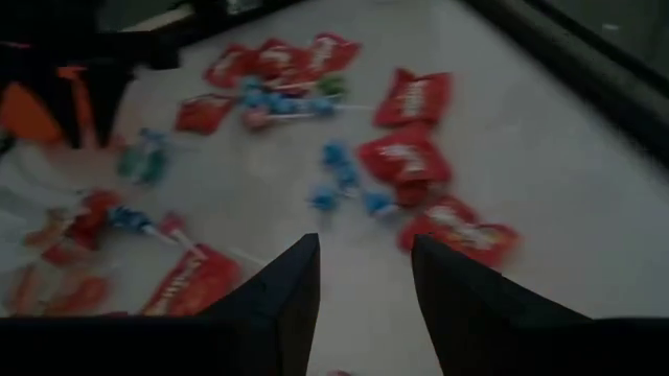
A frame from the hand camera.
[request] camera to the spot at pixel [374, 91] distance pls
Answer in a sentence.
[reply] The scene depth at the spot at pixel [374, 91] is 409 millimetres.
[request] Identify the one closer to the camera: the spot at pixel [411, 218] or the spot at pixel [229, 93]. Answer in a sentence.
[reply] Between the spot at pixel [229, 93] and the spot at pixel [411, 218], the nearer to the camera turns out to be the spot at pixel [411, 218].
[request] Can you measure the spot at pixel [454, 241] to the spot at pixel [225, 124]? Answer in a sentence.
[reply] The spot at pixel [454, 241] and the spot at pixel [225, 124] are 318 millimetres apart.
